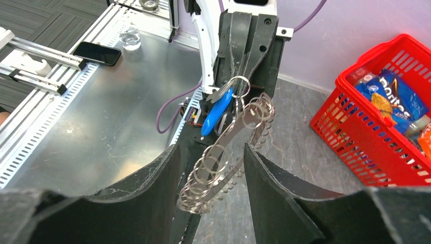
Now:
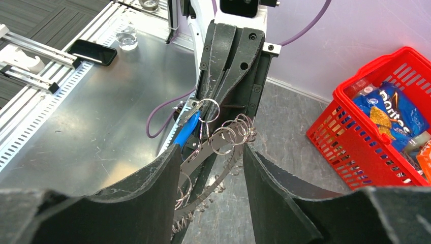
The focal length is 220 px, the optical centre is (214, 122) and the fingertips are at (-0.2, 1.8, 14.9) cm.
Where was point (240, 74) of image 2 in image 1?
[260, 56]
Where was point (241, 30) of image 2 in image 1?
[256, 17]
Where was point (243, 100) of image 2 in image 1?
[262, 82]
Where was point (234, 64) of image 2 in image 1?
[253, 47]
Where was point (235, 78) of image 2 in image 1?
[256, 59]
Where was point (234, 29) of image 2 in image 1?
[249, 16]
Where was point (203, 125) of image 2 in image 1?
[234, 101]
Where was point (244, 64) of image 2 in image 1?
[263, 47]
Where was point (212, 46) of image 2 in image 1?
[230, 33]
